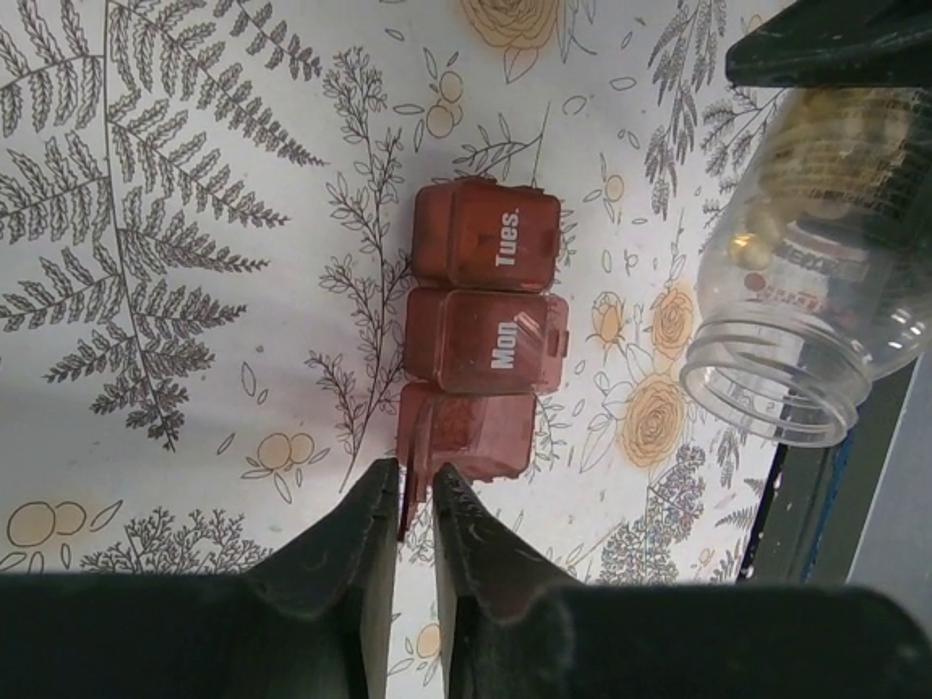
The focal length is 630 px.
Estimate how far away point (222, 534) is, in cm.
17.2
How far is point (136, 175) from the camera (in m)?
0.143
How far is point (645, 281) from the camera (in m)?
0.245
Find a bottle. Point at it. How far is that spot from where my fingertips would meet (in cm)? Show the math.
Where the fingertips would meet: at (414, 477), depth ≈ 14.9 cm
Bottle: at (817, 279), depth ≈ 12.5 cm
Forward = object depth − fingertip depth = 12.5 − 14.9 = -2.4 cm
Right of the fingertips ≈ 8.1 cm
Down from the fingertips ≈ -4.2 cm
Straight-line distance = √(forward² + right² + down²) = √((-2.4)² + 8.1² + (-4.2)²) = 9.4 cm
